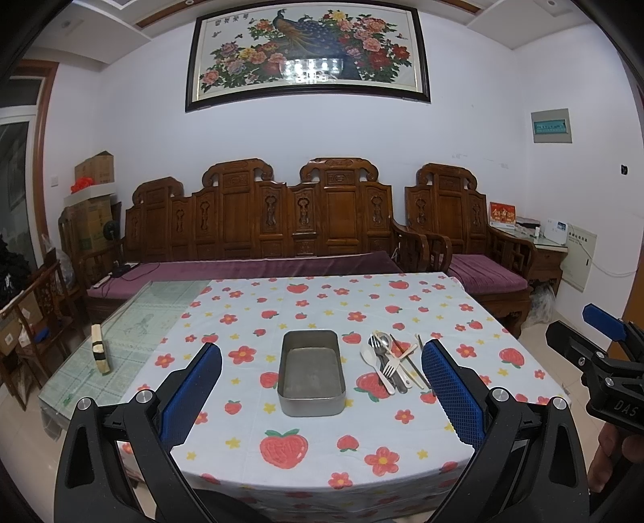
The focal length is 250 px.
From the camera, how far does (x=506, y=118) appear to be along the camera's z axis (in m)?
1.355

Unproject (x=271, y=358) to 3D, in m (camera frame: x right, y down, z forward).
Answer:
(-0.120, 0.201, 0.557)

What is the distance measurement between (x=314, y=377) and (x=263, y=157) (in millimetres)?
1509

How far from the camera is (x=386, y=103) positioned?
1399mm

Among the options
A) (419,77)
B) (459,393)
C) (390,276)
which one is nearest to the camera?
(459,393)

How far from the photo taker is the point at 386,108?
1413mm

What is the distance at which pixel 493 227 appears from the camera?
5.006 ft

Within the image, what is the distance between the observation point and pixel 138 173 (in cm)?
151.1

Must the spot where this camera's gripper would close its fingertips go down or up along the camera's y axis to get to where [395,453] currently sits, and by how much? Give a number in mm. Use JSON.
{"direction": "down", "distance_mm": 259}

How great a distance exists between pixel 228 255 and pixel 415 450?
1586mm

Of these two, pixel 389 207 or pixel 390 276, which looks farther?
pixel 389 207

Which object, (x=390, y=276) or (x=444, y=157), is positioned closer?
(x=390, y=276)

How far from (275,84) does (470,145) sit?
4.961ft

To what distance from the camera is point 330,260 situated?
59.88 inches

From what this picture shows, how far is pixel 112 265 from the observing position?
56.16 inches

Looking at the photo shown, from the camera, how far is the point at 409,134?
4.843 ft

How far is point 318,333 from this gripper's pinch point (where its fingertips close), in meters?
0.454

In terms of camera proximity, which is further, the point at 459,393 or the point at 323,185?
the point at 323,185

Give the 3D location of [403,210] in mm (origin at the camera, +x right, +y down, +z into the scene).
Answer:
(586, -451, 1663)

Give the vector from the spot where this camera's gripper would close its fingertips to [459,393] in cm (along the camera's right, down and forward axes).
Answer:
(5.1, 0.9, -5.7)

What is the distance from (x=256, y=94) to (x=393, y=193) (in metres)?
1.215

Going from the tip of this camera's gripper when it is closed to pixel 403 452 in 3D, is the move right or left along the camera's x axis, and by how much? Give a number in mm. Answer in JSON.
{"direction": "right", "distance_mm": 136}

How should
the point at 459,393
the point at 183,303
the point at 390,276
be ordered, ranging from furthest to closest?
the point at 390,276 > the point at 183,303 > the point at 459,393

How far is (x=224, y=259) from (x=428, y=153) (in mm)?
1642

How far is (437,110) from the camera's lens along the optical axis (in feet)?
4.585

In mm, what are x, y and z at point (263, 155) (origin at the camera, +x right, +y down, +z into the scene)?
(-396, -814, 1529)

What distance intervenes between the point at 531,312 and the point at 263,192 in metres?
2.152
